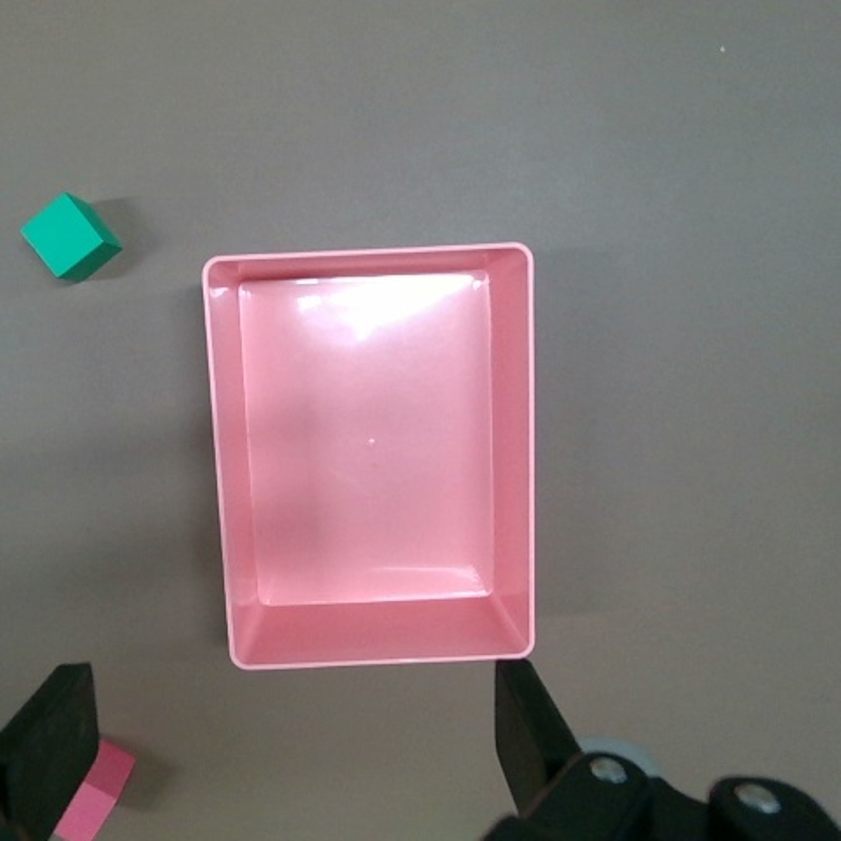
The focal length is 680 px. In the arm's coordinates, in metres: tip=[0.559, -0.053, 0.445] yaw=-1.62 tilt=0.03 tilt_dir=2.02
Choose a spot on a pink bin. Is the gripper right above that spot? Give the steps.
Pink bin: at (374, 393)
Where the gripper would land: (338, 424)
Offset right in the image ≈ 0.032 m
Offset up in the image ≈ 0.028 m
Image right, in the arm's axes = (cos(yaw), sin(yaw)) = (cos(-1.62), sin(-1.62)) = (-0.049, -0.999)
Image up, in the arm's axes = (-sin(yaw), cos(yaw)) = (0.999, -0.049)
Move = offset right · image right + offset up · image up = 0.032 · (-0.049, -0.999) + 0.028 · (0.999, -0.049) = (0.026, -0.033) m
Goal = tip + move = (0.559, -0.053) + (0.026, -0.033) = (0.585, -0.086) m
Distance to move = √(0.026² + (-0.033)²) = 0.042 m
Lined up (within 0.02 m)? 0.042 ≥ 0.02, so no
